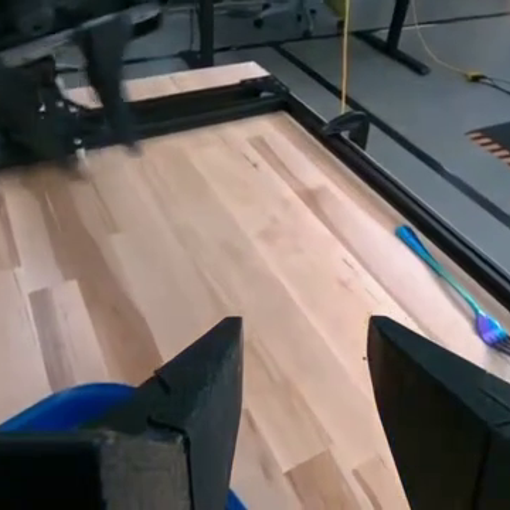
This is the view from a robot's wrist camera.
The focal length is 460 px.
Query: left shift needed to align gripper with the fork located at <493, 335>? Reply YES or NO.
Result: NO
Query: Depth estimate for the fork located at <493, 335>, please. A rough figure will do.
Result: approximately 42 centimetres
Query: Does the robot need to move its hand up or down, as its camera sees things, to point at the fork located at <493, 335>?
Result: down
